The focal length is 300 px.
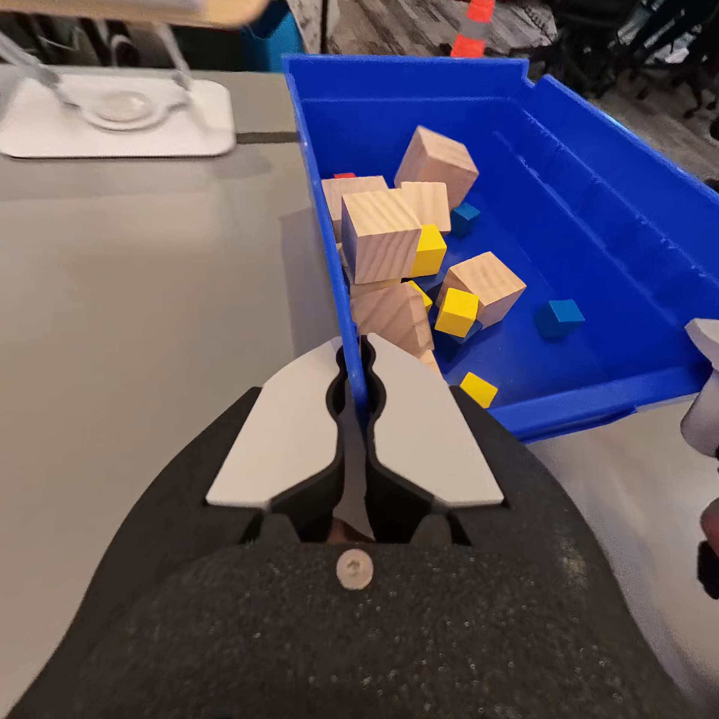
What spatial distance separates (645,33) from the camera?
2.370m

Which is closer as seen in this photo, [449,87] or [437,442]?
[437,442]

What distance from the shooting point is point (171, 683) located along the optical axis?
0.125ft

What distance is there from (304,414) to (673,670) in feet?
0.887

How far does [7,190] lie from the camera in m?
0.278

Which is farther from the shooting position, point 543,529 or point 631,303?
point 631,303

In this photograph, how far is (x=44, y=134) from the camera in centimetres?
31.4

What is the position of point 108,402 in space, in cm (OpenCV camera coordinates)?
(-17.0, 2.9, 20.4)

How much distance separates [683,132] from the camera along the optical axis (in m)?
2.154

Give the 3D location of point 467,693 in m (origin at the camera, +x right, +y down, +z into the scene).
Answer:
(0.013, 0.042, 0.038)

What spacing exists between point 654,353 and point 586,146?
0.160 meters

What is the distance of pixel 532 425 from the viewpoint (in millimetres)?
139

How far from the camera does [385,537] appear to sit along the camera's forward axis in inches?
7.06

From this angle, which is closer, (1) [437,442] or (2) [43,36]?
(1) [437,442]

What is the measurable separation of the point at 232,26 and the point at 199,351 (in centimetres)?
27.2

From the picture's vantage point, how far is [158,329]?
234 millimetres

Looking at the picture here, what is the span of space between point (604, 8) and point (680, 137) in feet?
3.339

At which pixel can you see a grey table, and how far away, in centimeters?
[136, 291], 24.6 centimeters

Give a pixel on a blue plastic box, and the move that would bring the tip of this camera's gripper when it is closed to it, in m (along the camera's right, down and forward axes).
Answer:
(583, 241), offset (0.173, -0.081, 0.088)
